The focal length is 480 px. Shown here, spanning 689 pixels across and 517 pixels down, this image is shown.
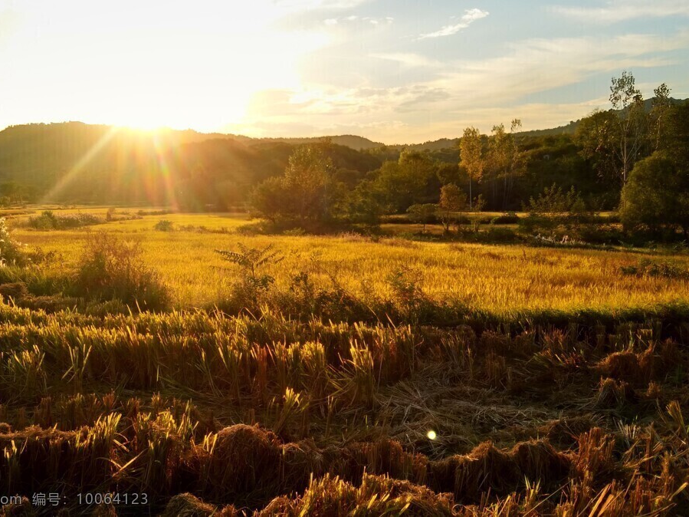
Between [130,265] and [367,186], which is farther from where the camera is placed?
[367,186]

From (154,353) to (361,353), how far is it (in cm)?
211

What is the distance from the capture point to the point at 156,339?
16.3 feet

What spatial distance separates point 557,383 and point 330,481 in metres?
2.88

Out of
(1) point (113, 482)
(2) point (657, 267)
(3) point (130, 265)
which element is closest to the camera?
(1) point (113, 482)

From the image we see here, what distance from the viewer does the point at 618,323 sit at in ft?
20.4

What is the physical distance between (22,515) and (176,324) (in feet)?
10.8

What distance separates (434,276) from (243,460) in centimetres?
896

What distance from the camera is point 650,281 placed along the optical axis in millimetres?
10678

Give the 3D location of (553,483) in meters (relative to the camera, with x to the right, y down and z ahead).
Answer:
(1.24, 1.35, 2.98)

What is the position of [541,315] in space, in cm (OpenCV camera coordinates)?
(251, 73, 637)

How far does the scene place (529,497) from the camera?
2.47 metres

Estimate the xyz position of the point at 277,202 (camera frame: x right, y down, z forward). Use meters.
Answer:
(-6.29, -5.19, 44.15)

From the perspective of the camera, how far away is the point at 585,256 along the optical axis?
60.8ft

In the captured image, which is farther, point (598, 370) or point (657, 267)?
point (657, 267)

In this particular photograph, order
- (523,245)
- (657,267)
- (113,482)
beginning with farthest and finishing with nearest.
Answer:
(523,245) → (657,267) → (113,482)

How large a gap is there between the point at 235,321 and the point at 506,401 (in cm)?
301

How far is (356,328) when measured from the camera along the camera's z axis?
17.1 ft

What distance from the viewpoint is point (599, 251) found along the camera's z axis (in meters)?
22.8

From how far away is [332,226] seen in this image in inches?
1641

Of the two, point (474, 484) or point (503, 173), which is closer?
point (474, 484)

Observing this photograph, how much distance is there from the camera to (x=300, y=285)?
7.37 m

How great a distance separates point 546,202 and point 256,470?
3547cm
